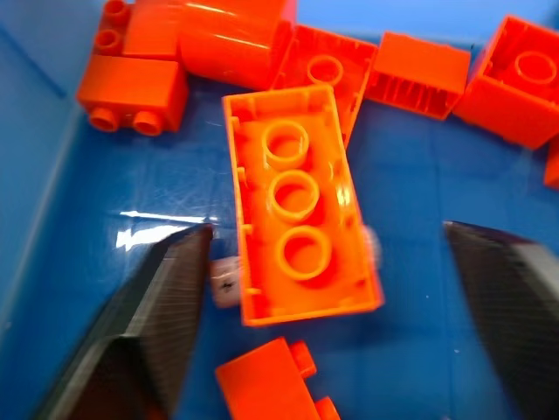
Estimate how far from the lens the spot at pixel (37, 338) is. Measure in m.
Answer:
about 0.104 meters
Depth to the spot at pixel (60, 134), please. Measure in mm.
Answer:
about 124 millimeters
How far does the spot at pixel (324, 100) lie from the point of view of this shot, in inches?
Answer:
about 4.4 inches
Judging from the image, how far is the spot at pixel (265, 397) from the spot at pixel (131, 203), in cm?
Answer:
about 7.7 centimeters
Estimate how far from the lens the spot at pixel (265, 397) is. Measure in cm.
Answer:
about 8.7 centimeters
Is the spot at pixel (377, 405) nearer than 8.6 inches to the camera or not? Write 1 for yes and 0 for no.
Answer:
1
